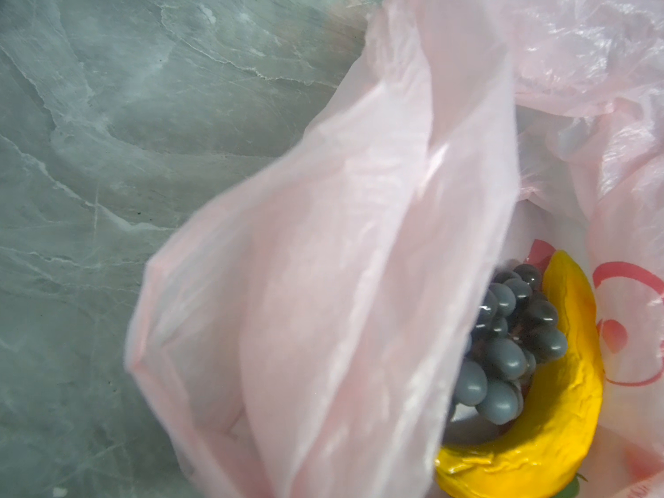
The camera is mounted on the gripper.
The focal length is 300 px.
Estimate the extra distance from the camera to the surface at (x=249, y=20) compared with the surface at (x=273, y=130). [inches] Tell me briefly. About 1.6 in further away.
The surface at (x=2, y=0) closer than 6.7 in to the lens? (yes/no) no
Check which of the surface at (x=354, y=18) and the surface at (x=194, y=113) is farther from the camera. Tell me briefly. The surface at (x=354, y=18) is more distant.
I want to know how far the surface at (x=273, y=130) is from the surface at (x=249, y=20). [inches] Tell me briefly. About 4.8 in apart.
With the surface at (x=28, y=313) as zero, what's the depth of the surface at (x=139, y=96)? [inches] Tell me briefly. Roughly 2.5 in.
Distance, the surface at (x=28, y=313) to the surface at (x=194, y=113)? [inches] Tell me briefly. The distance is about 6.1 in.
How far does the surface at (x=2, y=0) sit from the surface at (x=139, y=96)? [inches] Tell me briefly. They're about 5.1 in apart.
